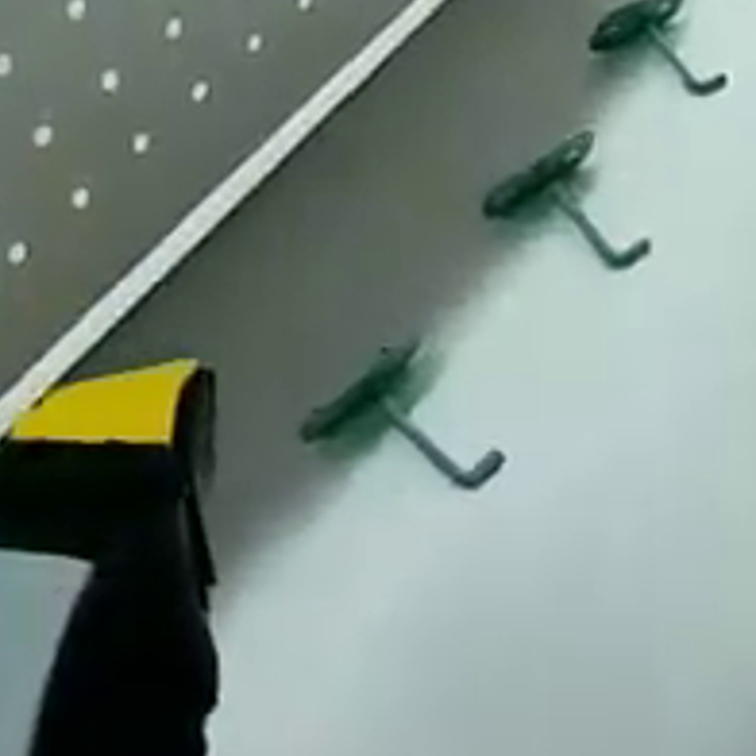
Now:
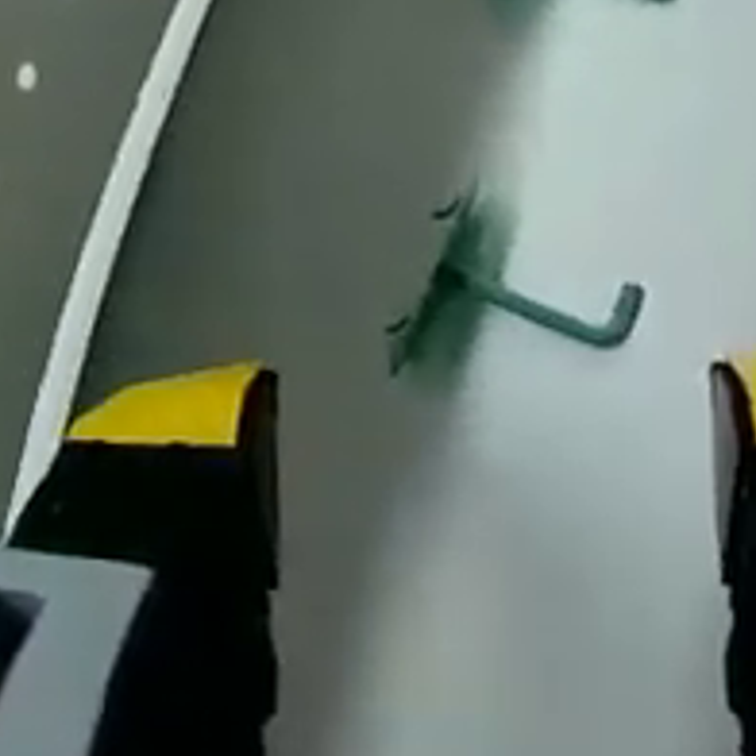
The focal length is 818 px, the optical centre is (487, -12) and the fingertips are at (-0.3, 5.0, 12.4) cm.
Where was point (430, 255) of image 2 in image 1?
[364, 372]
